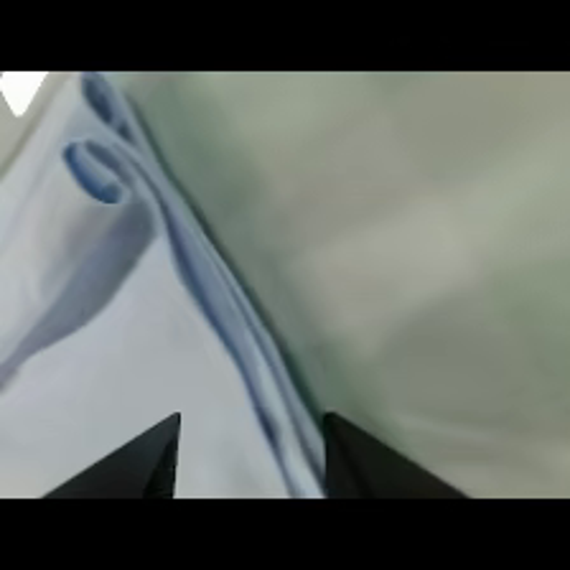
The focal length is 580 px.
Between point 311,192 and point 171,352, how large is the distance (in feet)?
0.301

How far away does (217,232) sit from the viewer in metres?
0.184

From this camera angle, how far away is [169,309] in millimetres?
212

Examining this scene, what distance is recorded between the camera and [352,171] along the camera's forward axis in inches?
5.79

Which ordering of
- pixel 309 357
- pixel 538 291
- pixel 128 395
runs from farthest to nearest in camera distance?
pixel 128 395, pixel 309 357, pixel 538 291

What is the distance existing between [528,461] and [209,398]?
0.110 metres

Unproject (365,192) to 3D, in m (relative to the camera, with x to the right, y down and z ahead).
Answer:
(0.030, -0.031, 0.147)

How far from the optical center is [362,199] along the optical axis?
0.148m

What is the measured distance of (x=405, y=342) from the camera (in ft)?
0.512

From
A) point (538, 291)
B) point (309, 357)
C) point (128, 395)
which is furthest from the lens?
point (128, 395)

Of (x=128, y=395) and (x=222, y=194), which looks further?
(x=128, y=395)

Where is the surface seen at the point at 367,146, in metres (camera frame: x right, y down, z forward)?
(0.029, -0.042, 0.143)

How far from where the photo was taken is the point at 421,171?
13.6 cm

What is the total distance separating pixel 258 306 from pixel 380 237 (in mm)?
50

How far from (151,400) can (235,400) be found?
50mm

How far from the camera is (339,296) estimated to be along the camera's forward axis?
0.166 m

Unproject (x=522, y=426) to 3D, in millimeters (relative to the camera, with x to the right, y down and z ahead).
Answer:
(68, 27, 144)

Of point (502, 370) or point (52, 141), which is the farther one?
point (52, 141)

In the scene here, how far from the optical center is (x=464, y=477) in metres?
0.161

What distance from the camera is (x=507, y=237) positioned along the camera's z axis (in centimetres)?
13.0

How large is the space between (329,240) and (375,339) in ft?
0.099

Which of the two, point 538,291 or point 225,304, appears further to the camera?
point 225,304

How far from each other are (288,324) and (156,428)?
51 millimetres
